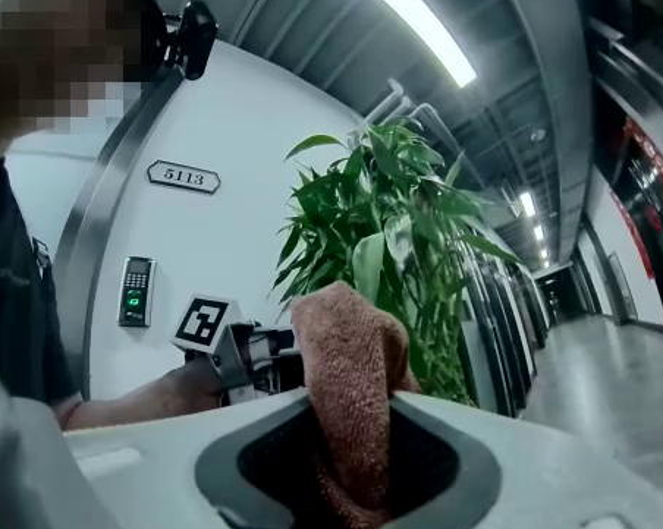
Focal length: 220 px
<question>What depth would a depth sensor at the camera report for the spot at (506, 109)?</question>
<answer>Measured from the camera, the spot at (506, 109) is 6.0 feet away.</answer>
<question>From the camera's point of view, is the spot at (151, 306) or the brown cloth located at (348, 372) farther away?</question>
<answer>Of the brown cloth located at (348, 372) and the spot at (151, 306), the more distant from the viewpoint is the spot at (151, 306).</answer>
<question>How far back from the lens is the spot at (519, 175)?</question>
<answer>The estimated depth of the spot at (519, 175) from the camera is 8.7 feet.</answer>
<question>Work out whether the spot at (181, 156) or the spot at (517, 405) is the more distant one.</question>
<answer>Between the spot at (181, 156) and the spot at (517, 405), the more distant from the lens is the spot at (517, 405).</answer>
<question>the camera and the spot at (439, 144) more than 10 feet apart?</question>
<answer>no</answer>
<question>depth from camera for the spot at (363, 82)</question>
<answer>The z-distance from the camera to the spot at (363, 82) is 5.7 feet.</answer>
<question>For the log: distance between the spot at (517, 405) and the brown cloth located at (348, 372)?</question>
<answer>Measured in 3D, the distance from the spot at (517, 405) to the brown cloth located at (348, 372) is 10.1 feet.</answer>
